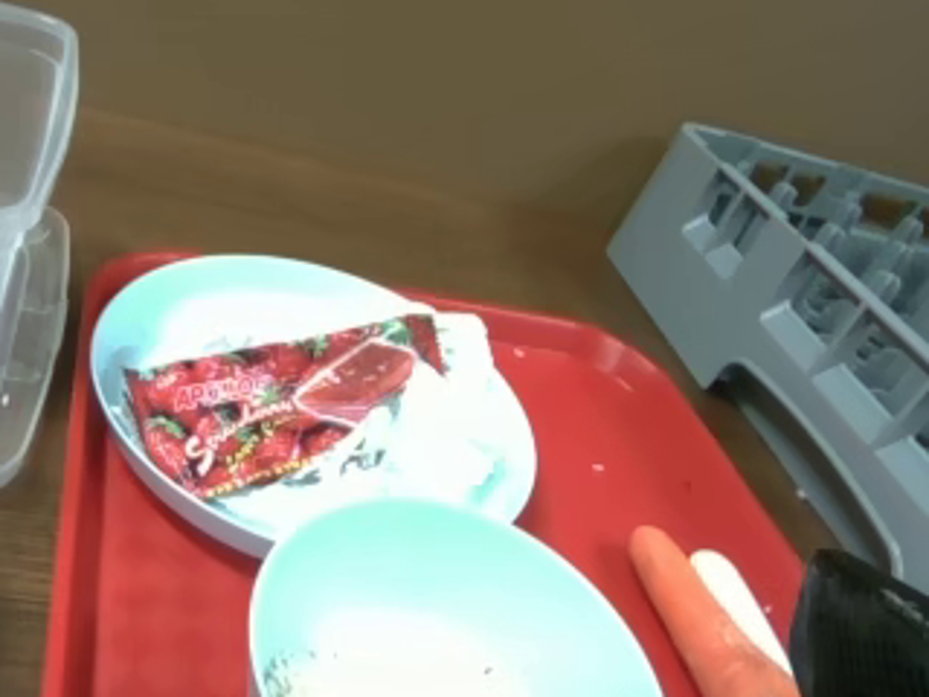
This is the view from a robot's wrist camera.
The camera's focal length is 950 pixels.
Is the bowl at (404, 579) less than 0.5 metres away from the gripper tips or not? Yes or no? yes
Sideways distance, fingertips to the pale round plate at (210, 306)? left by 0.059 metres
what depth is the pale round plate at (210, 306) at about 0.418 metres
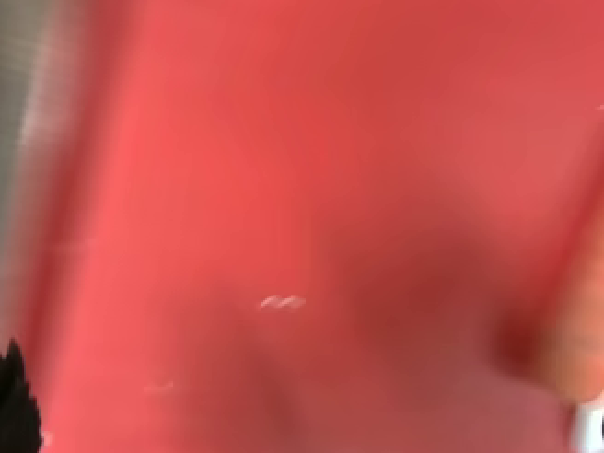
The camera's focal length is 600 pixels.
Is the red tray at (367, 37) less than 0.35 metres away from the gripper tips or not? Yes or no? yes
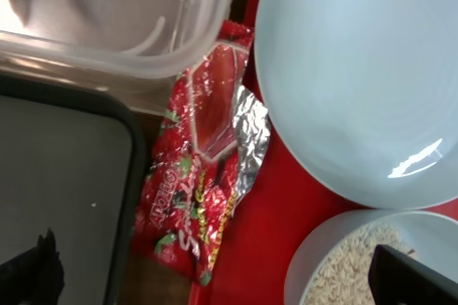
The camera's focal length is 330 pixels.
Is the bowl at (453, 252) less than 0.1 metres away from the gripper tips or not? Yes or no? no
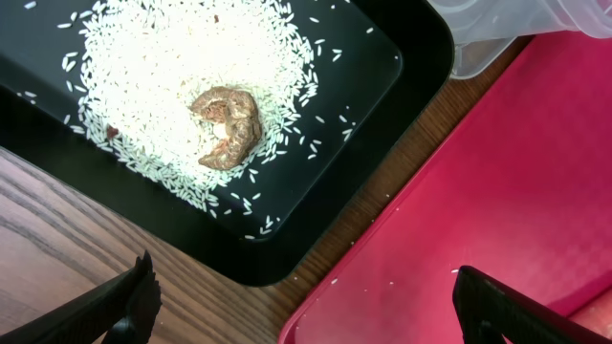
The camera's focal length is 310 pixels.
Is the black tray at (387, 86) less than 0.3 metres away from the gripper tips or not? Yes or no? yes
